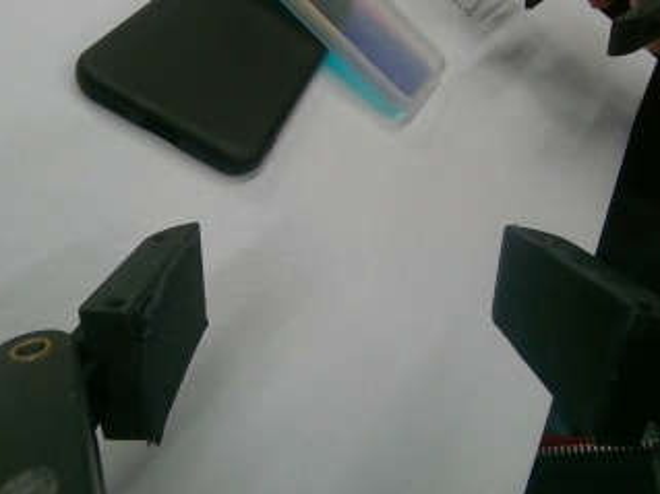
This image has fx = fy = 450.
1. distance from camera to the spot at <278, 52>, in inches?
Approx. 8.2 inches
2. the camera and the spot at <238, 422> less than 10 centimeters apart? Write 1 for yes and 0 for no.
0
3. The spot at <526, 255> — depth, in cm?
Approx. 9.4 centimeters
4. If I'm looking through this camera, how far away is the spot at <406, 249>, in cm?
Approx. 19.7 centimeters
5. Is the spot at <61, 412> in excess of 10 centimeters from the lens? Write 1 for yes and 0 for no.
0
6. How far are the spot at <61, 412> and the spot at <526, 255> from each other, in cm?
Approx. 8.6 centimeters
